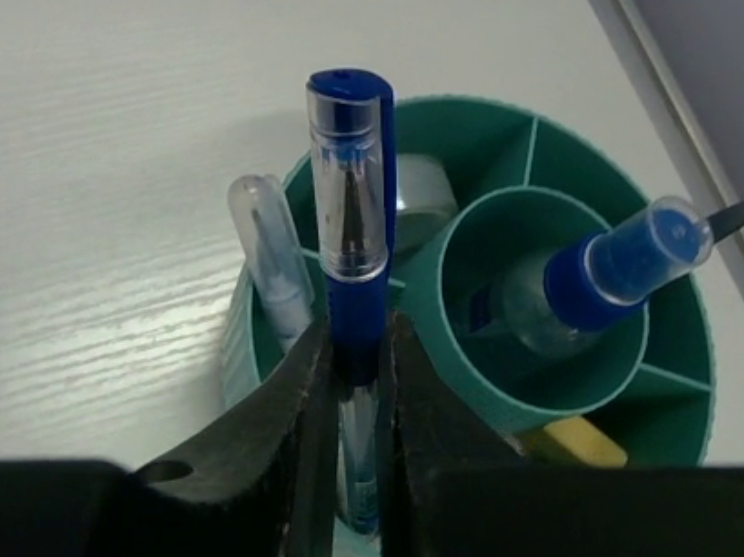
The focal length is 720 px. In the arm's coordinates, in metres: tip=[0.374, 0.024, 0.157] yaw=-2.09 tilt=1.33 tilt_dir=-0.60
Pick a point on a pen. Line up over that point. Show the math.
Pen: pixel (350, 101)
Spot straight below the gripper: (362, 335)
Gap right in the image ≈ -0.018 m
Gap up in the image ≈ 0.011 m
Image right, in the arm's axes = (cos(yaw), sin(yaw)) = (cos(-2.09), sin(-2.09)) = (-0.496, -0.868)
Image up, in the arm's axes = (-sin(yaw), cos(yaw)) = (0.868, -0.496)
Move = gap right · image right + gap up · image up = -0.018 · (-0.496, -0.868) + 0.011 · (0.868, -0.496) = (0.018, 0.010) m
New position = tip + move = (0.374, 0.024) + (0.018, 0.010) = (0.392, 0.034) m
Distance to move = √(0.018² + 0.010²) = 0.021 m
Lined up to begin with (within 0.02 m)? 0.021 ≥ 0.02, so no
